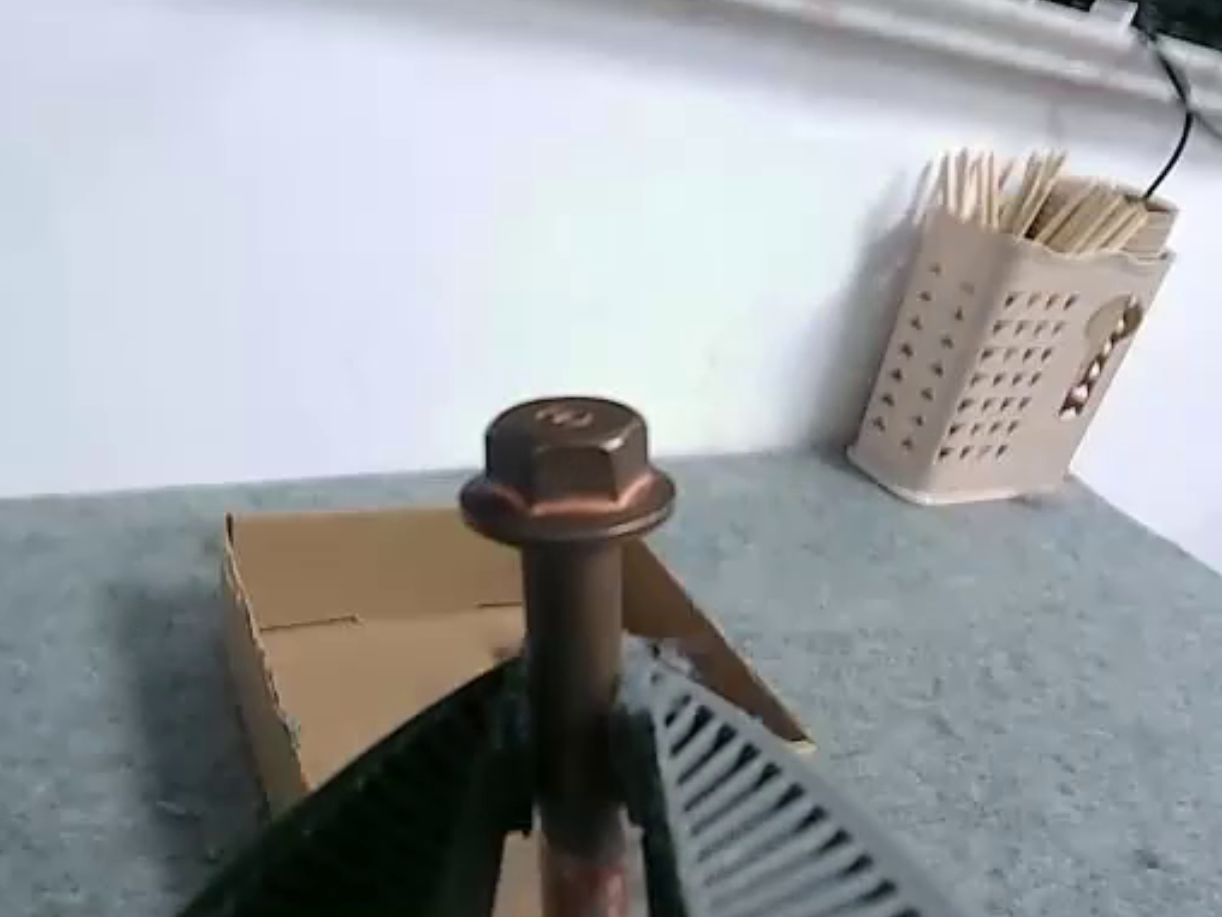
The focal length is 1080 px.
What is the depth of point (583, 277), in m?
0.52
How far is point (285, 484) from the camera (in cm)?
49.1
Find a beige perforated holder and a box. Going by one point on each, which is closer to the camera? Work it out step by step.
Beige perforated holder: pixel (1011, 335), depth ≈ 58.0 cm
Box: pixel (364, 612), depth ≈ 41.2 cm
Comparison: 41.2 < 58.0
Answer: box
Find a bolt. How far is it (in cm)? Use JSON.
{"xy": [568, 487], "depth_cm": 10.0}
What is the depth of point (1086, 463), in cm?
80.0
